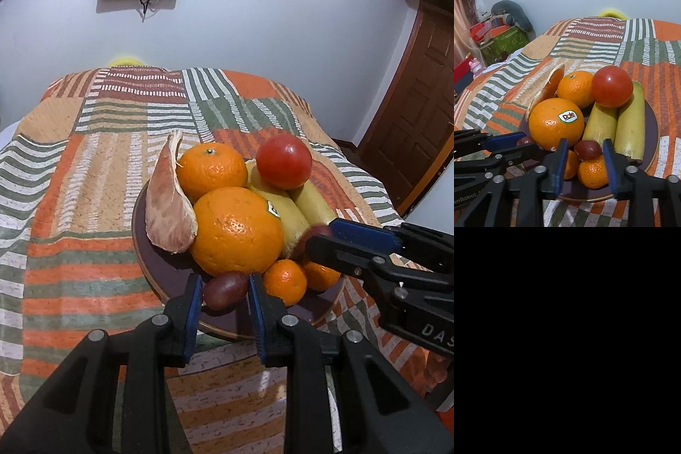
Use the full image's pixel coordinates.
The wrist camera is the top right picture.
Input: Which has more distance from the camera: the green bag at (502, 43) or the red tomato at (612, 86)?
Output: Of the red tomato at (612, 86) and the green bag at (502, 43), the one sitting further away is the green bag.
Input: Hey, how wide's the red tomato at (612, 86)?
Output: The red tomato at (612, 86) has a width of 1.8 in.
